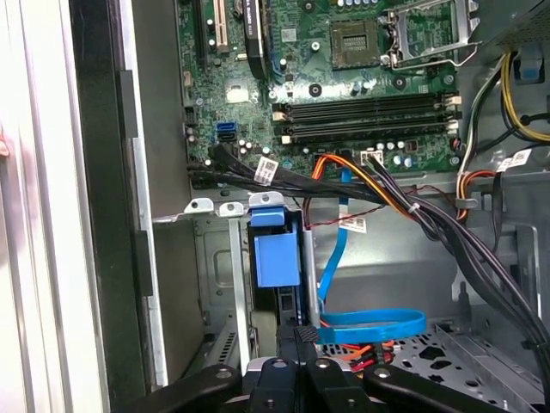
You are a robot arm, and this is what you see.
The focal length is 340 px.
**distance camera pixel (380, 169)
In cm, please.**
Maybe 26.4cm.

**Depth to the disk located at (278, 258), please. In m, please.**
About 0.171m.

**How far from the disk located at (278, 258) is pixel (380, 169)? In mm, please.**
Around 135mm, point to point.

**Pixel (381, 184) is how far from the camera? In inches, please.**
Maybe 10.2in.

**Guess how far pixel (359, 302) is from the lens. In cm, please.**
The depth is 32.8cm.

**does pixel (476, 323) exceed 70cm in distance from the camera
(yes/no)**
No

